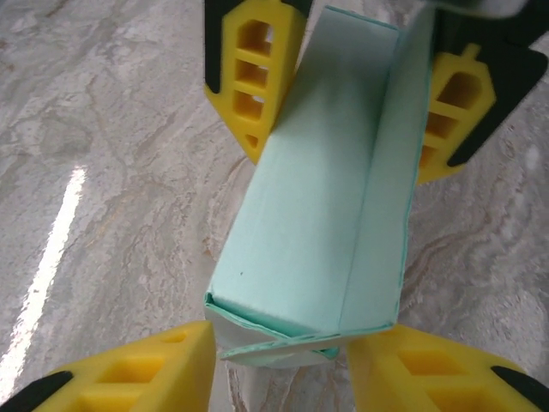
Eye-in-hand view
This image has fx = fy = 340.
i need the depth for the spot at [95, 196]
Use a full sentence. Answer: Looking through the camera, the spot at [95, 196] is about 198 millimeters away.
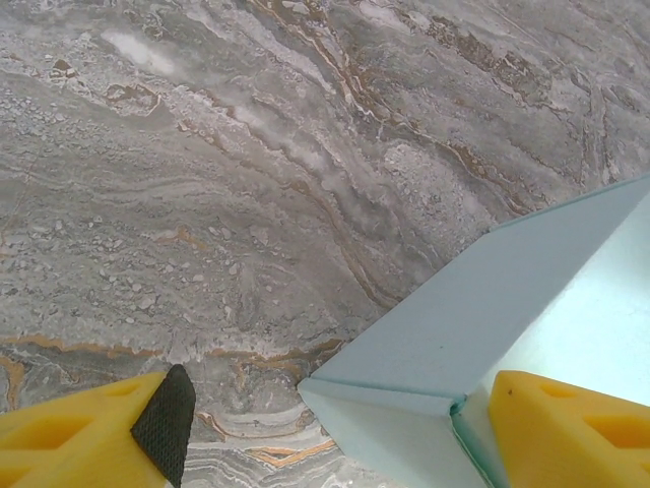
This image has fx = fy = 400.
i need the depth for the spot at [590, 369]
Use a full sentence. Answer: Looking through the camera, the spot at [590, 369] is about 110 millimeters away.
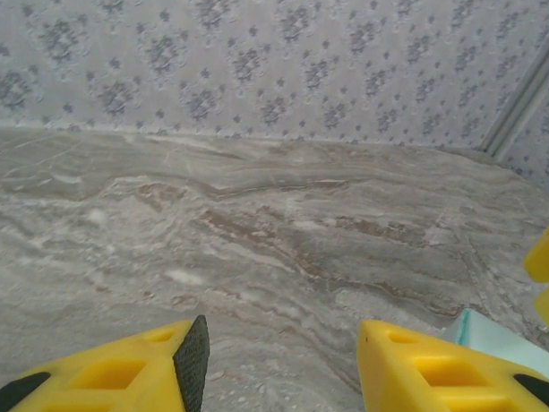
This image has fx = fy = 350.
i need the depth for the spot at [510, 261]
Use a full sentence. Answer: Looking through the camera, the spot at [510, 261] is about 437 millimeters away.
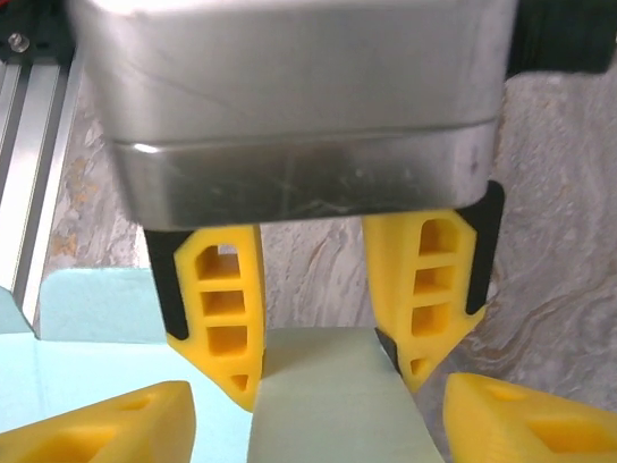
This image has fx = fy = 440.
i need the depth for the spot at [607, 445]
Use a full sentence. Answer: Looking through the camera, the spot at [607, 445] is about 65 millimeters away.
